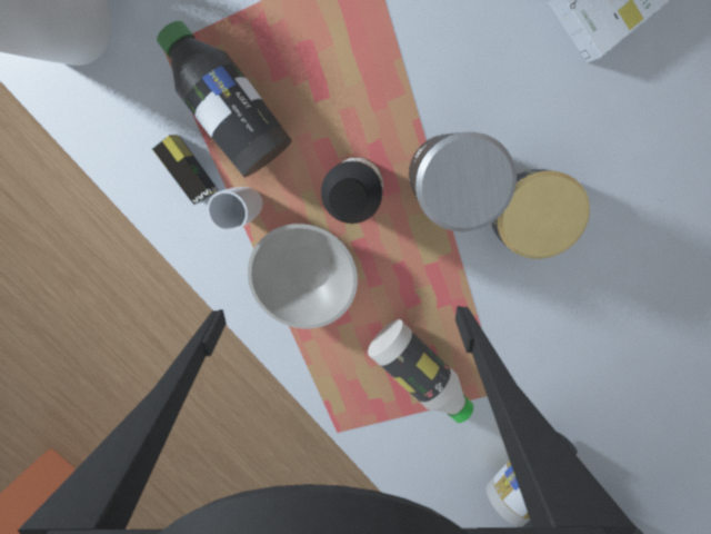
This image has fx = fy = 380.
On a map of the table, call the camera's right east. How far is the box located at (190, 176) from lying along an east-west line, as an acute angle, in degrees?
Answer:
57°
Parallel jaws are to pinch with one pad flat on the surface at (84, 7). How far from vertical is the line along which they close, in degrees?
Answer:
87°
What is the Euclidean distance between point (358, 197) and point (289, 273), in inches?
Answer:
7 in
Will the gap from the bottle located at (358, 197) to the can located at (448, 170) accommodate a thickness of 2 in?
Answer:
no
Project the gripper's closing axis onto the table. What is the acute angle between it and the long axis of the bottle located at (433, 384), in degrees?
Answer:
46°
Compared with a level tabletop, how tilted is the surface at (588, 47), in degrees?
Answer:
89°
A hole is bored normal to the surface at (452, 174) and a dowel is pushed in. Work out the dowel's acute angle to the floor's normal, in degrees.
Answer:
0°
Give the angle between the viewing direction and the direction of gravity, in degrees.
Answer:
19°
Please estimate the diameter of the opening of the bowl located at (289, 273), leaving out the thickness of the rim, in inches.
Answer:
4 in
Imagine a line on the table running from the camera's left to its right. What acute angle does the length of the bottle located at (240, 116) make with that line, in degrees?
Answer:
53°
